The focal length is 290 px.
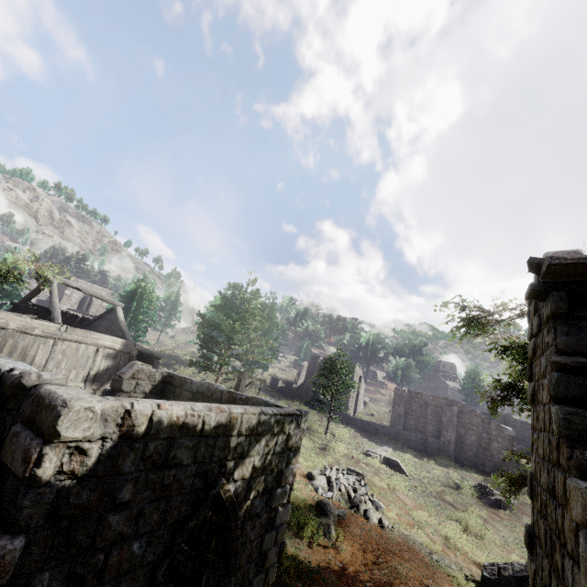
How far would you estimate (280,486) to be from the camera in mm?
6844

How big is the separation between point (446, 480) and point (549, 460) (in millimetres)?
24978

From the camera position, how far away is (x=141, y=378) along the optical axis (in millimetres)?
9734

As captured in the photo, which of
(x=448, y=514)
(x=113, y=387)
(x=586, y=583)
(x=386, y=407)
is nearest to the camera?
(x=586, y=583)

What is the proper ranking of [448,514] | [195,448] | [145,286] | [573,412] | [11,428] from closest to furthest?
[11,428]
[573,412]
[195,448]
[448,514]
[145,286]

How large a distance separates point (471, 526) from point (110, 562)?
21094 millimetres

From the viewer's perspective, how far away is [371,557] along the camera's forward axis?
35.6ft

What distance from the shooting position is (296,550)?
941 centimetres

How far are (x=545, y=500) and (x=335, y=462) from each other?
1784 centimetres

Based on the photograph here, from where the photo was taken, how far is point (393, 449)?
28719 millimetres

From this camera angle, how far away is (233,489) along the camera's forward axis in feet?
18.2

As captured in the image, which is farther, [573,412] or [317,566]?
[317,566]

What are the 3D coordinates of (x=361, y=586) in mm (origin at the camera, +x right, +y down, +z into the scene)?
(2179, 9345, 9359)

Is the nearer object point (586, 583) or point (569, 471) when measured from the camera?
point (586, 583)

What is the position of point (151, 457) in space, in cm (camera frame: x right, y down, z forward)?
(-198, 228, 409)

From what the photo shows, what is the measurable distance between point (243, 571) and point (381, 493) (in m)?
14.4

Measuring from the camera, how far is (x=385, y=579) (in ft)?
32.6

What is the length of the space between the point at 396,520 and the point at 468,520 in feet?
18.1

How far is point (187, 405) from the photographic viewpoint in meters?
4.65

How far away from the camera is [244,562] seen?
595 cm

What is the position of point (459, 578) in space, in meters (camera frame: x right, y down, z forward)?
(6.43, 11.07, 11.41)

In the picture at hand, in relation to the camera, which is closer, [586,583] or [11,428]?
[586,583]

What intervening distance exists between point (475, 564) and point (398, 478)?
726cm
